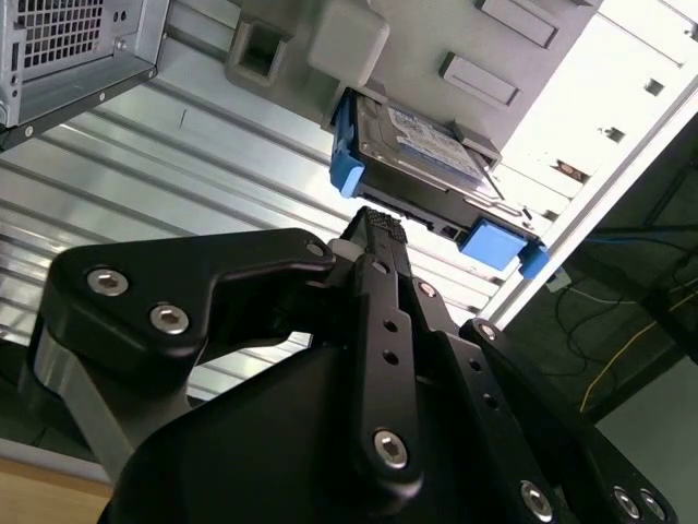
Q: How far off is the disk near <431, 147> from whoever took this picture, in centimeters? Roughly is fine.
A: 25
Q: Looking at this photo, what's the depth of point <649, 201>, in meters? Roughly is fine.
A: 1.23
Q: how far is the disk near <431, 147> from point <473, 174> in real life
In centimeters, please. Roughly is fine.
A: 3
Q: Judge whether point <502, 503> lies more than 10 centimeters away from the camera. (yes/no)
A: No.
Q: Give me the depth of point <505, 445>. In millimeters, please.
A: 74
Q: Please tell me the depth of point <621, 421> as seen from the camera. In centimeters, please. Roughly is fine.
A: 171
